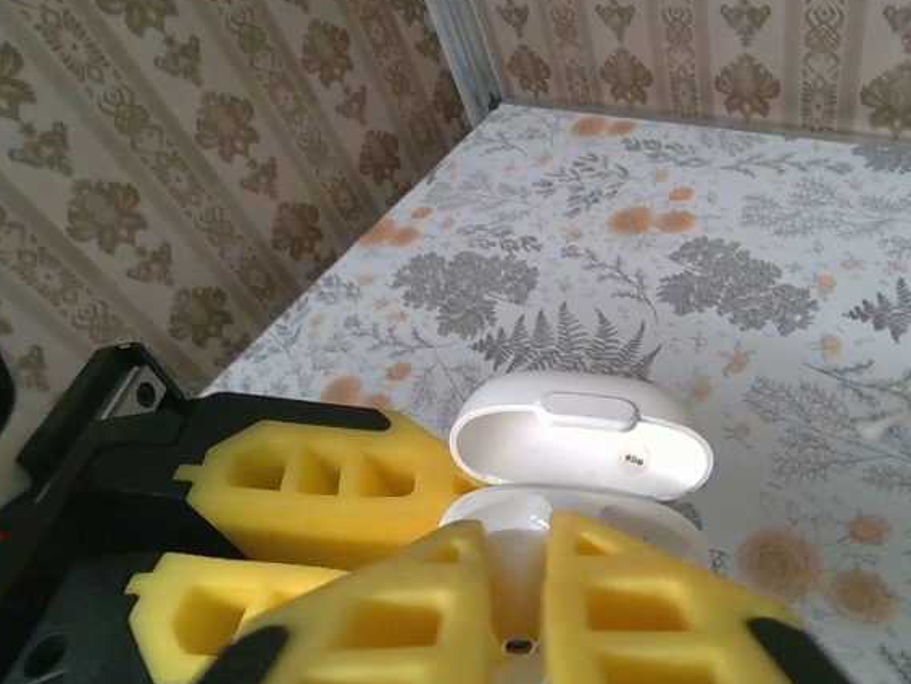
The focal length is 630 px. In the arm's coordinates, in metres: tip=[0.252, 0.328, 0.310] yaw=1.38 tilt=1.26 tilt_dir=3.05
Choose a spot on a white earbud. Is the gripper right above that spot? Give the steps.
White earbud: at (526, 612)
Spot straight below the gripper: (518, 557)
Gap right in the image ≈ -0.001 m
Gap up in the image ≈ -0.007 m
Image right, in the arm's axes = (cos(yaw), sin(yaw)) = (cos(1.38), sin(1.38)) = (0.190, 0.982)
Image up, in the arm's axes = (-sin(yaw), cos(yaw)) = (-0.982, 0.190)
Move = gap right · image right + gap up · image up = -0.001 · (0.190, 0.982) + (-0.007) · (-0.982, 0.190) = (0.007, -0.002) m
New position = tip + move = (0.252, 0.328) + (0.007, -0.002) = (0.259, 0.326) m
Length of the move = √(0.007² + (-0.002)²) = 0.007 m
Lined up (within 0.02 m)? 0.007 < 0.02, so yes
